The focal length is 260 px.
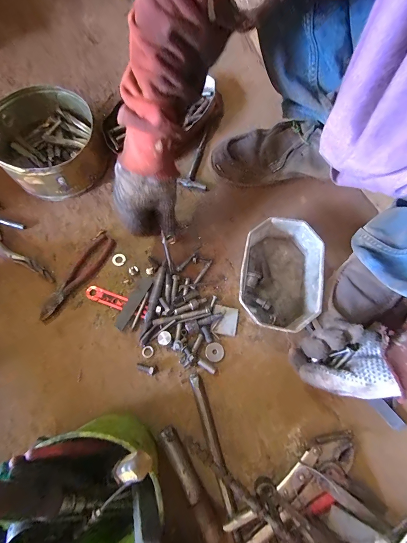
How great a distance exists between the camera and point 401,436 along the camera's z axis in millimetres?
394

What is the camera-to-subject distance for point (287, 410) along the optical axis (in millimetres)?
423

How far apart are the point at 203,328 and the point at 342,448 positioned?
0.267 m

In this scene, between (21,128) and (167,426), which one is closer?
(167,426)

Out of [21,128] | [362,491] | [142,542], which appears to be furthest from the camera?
[21,128]

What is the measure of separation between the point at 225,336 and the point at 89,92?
605mm

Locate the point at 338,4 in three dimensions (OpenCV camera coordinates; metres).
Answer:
(0.162, -0.321, 0.313)

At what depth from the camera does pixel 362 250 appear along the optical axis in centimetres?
35.1

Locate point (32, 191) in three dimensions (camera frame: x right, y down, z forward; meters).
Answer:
(-0.312, -0.147, 0.476)

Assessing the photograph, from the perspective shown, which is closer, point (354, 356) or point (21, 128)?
point (354, 356)

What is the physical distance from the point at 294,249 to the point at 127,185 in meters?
0.310

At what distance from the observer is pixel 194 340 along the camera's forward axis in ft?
1.443

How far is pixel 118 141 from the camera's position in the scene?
1.745 ft

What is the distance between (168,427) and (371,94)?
0.448 meters

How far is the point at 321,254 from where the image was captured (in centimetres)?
41.9

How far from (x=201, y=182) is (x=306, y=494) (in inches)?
21.11

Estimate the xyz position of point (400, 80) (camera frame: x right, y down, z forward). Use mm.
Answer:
(120, -117, 159)

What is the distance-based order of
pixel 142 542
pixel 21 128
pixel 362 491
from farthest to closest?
pixel 21 128 > pixel 362 491 > pixel 142 542

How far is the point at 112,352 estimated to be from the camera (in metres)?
0.438

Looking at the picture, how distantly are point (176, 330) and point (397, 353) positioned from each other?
30.8 centimetres

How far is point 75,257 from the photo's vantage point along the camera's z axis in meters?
0.470

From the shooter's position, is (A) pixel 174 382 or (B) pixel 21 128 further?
(B) pixel 21 128

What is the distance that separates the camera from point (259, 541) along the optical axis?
1.106 feet
